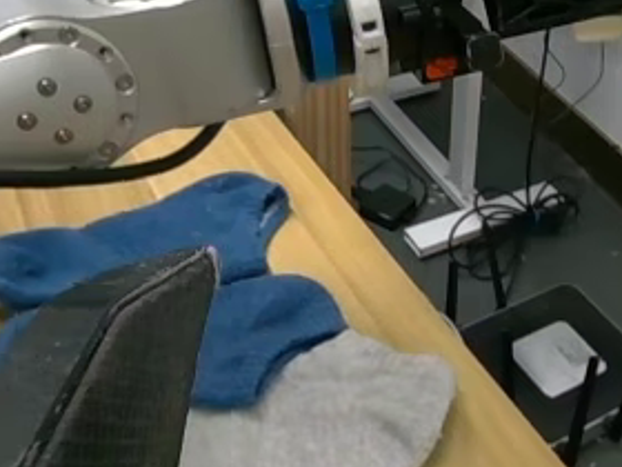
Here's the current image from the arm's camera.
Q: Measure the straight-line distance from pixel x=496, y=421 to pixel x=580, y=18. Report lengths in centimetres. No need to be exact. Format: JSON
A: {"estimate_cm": 20}
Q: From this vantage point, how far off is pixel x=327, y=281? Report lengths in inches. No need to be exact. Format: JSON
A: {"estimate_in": 20}
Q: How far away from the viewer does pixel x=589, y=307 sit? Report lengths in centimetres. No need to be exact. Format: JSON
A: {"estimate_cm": 123}
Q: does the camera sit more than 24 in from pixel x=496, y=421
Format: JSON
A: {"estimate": false}
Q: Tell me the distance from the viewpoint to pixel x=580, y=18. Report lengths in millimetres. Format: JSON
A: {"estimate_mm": 318}
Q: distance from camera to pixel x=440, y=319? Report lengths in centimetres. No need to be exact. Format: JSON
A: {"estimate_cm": 47}
